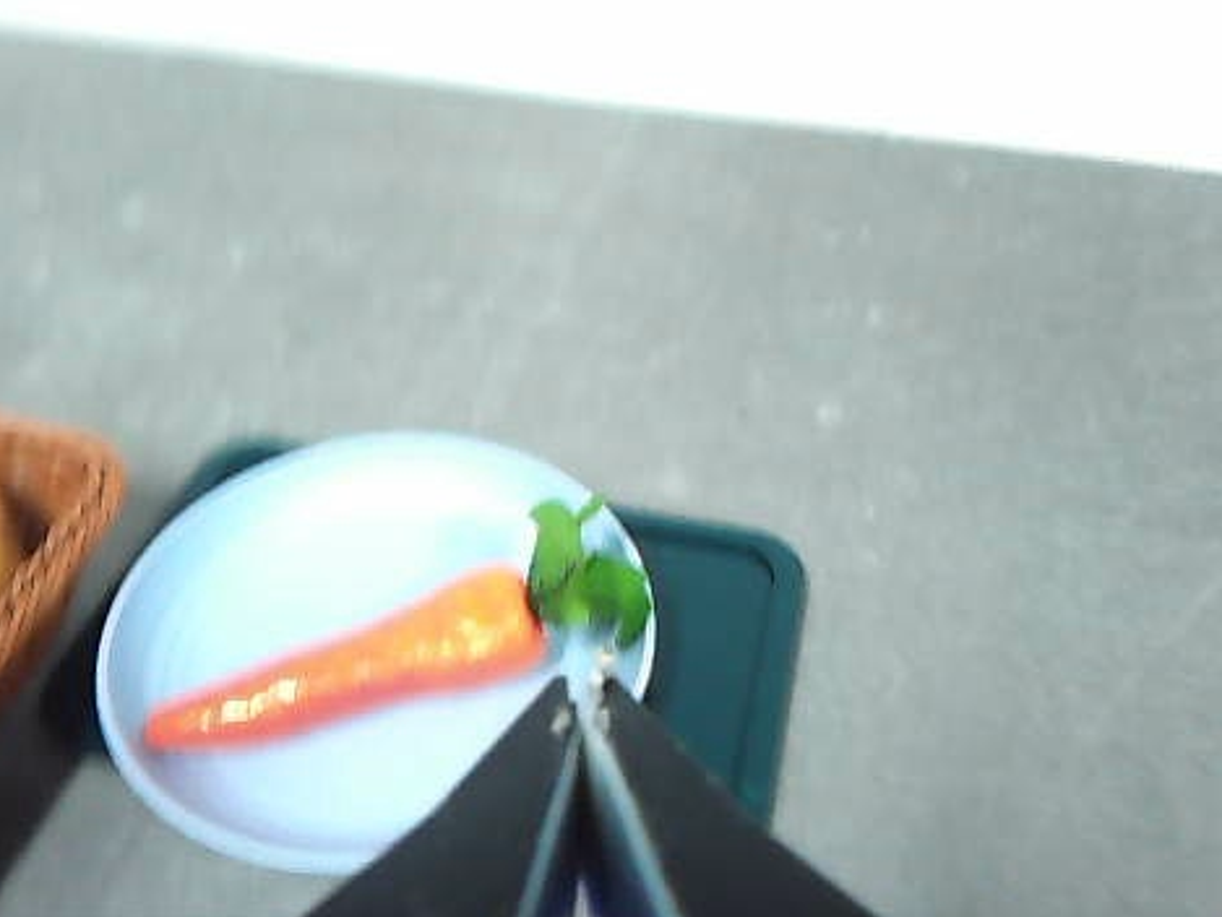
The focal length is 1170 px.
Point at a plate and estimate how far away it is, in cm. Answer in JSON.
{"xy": [332, 535], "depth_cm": 48.1}
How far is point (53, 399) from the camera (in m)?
0.560
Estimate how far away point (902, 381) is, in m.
0.575
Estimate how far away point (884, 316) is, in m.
0.612
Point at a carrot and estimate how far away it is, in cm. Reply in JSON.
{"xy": [470, 634], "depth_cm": 41.4}
